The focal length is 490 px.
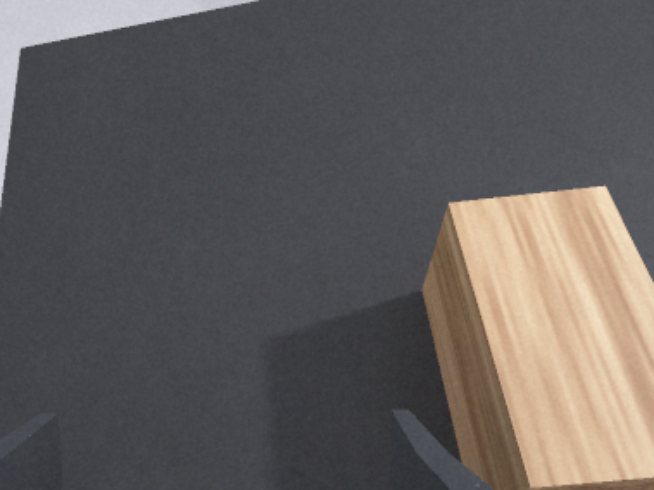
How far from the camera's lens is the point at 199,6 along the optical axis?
5.553ft

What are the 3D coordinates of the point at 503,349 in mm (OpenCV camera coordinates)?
(43, 26, 124)

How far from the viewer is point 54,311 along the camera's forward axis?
19.1 cm

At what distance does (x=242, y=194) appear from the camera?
22.3 cm

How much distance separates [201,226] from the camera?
0.699 feet

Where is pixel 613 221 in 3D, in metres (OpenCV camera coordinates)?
(0.079, -0.006, 0.144)

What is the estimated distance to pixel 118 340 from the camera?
0.183 meters

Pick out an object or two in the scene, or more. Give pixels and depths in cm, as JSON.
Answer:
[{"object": "block", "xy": [565, 354], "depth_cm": 12.3}]

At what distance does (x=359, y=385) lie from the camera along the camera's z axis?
0.565ft

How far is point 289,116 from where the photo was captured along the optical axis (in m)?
0.250

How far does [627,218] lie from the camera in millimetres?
210
